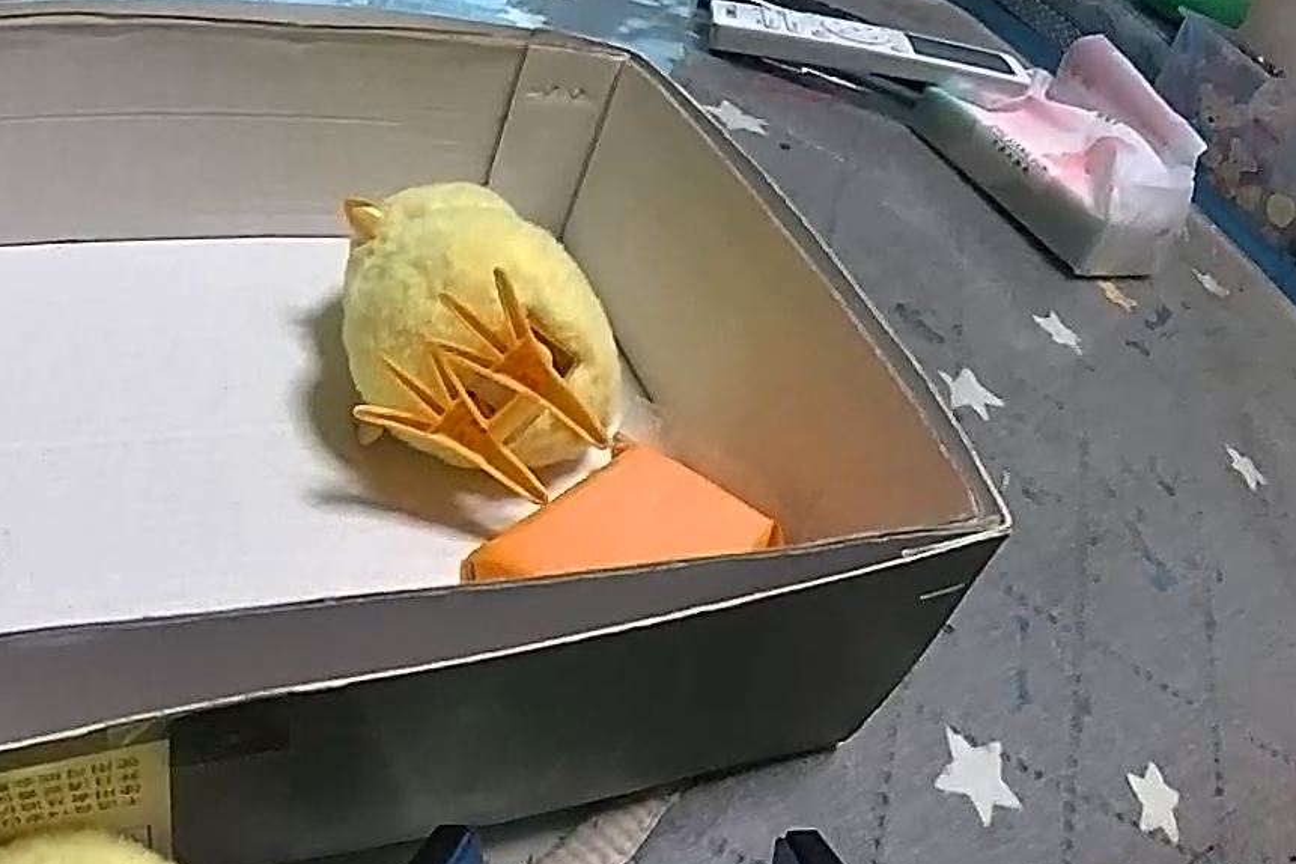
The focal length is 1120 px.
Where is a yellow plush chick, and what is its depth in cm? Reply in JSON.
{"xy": [477, 336], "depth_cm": 21.4}
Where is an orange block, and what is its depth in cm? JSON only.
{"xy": [644, 506], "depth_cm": 23.3}
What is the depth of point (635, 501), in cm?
23.4
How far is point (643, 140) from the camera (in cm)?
28.9
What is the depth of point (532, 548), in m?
0.217
